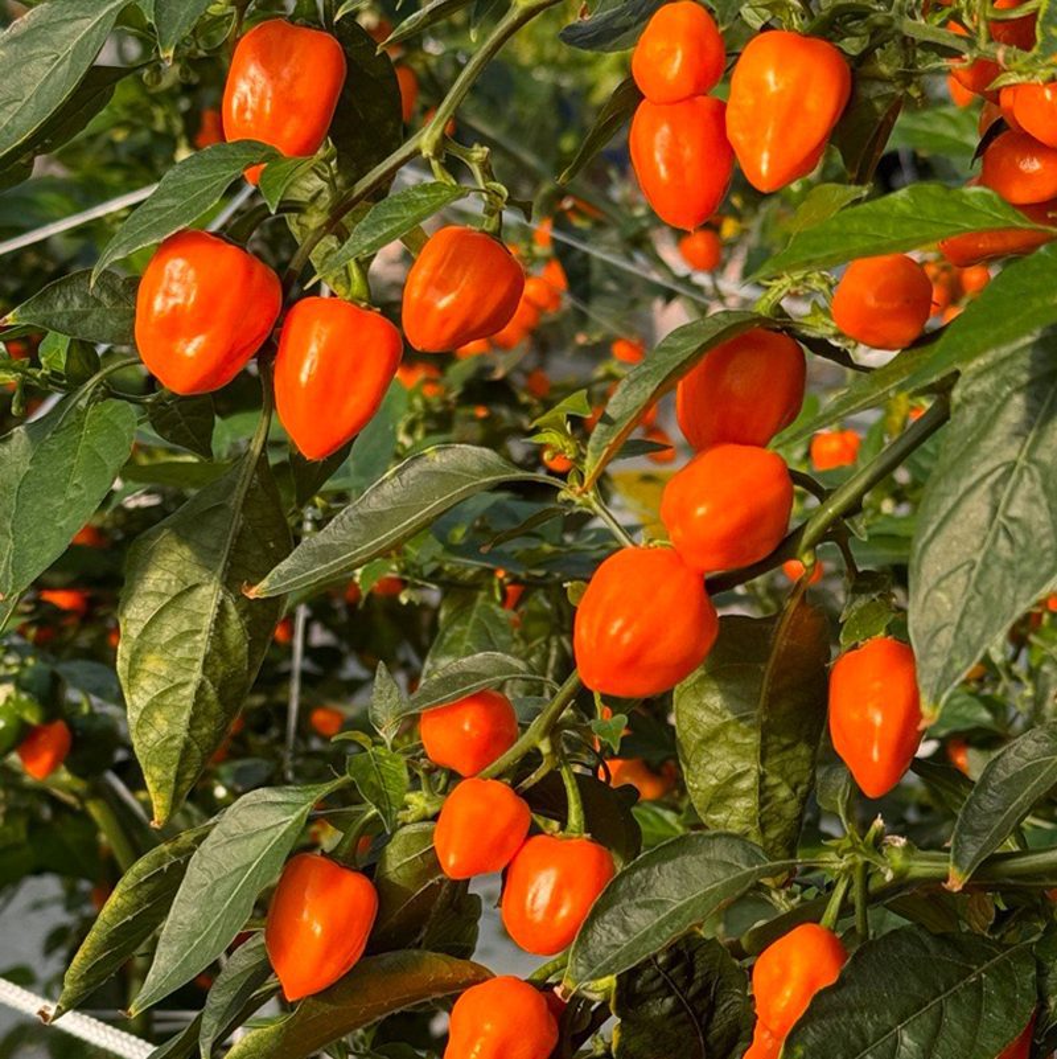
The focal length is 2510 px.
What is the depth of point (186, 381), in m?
0.674
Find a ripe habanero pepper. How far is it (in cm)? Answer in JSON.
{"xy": [875, 713], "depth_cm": 64.6}
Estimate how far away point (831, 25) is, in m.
0.658
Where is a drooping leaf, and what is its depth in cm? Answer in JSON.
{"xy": [197, 626], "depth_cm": 71.6}
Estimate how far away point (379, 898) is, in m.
0.718
